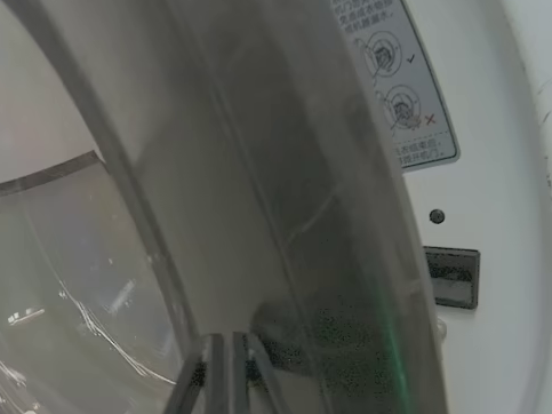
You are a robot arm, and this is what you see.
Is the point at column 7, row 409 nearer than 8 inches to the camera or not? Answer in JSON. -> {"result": false}
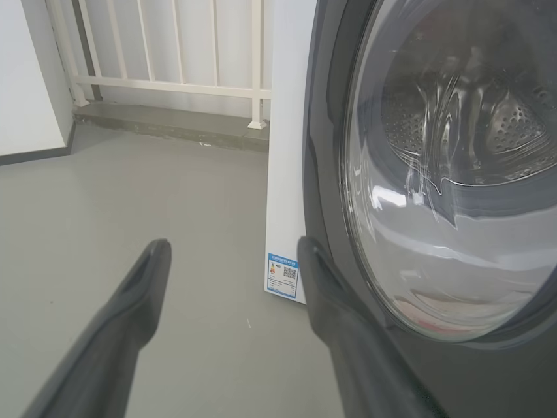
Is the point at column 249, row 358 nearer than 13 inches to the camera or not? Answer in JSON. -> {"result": false}
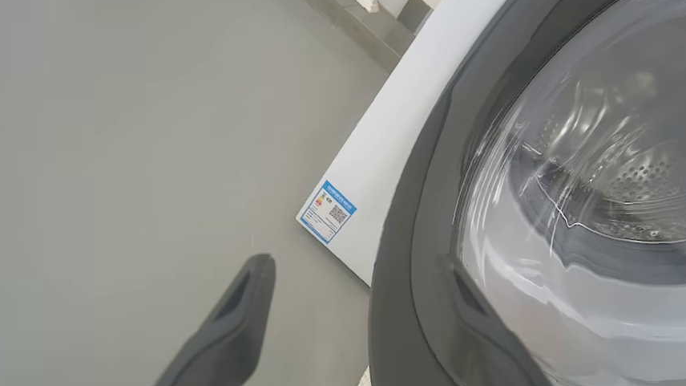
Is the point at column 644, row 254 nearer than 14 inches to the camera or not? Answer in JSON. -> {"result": false}
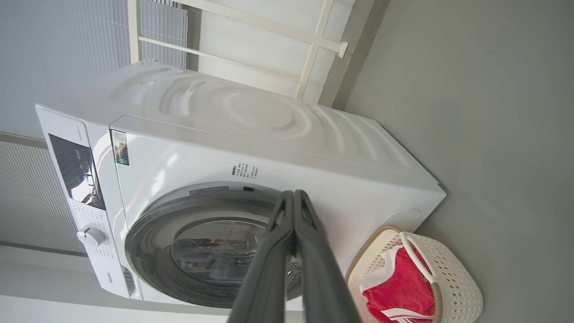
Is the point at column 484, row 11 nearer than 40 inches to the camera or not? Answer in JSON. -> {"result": true}
